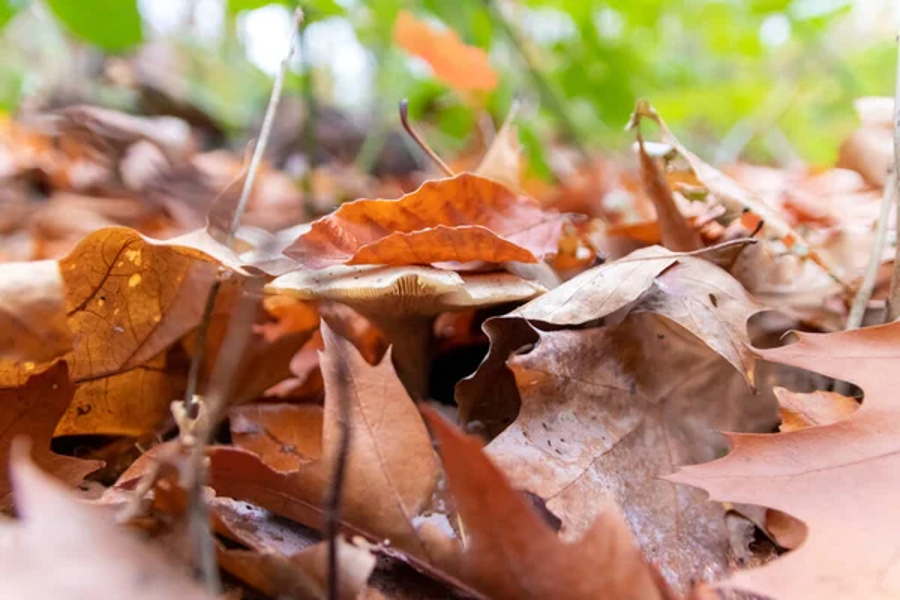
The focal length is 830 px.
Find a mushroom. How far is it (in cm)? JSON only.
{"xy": [404, 302], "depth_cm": 19.8}
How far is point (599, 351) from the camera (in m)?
0.201
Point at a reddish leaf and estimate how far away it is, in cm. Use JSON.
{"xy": [432, 227], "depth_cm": 20.9}
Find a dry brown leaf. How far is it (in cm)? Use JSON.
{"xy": [615, 300], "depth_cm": 19.3}
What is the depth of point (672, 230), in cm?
23.9
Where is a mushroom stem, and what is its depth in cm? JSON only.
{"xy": [408, 347], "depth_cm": 22.5}
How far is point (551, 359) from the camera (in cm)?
19.3
